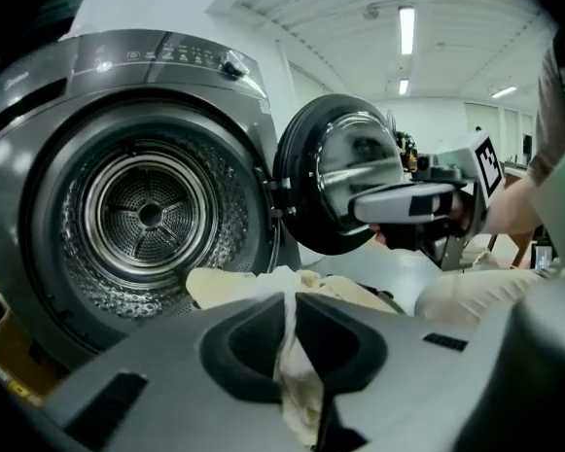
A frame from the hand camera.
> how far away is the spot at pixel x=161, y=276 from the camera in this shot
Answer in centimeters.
49.4 cm
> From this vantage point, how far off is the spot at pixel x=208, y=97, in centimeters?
17.7 cm
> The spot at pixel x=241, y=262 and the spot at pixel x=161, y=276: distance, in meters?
0.442 m
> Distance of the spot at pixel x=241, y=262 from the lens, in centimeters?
34.5 cm
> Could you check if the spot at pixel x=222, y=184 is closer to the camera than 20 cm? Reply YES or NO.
NO
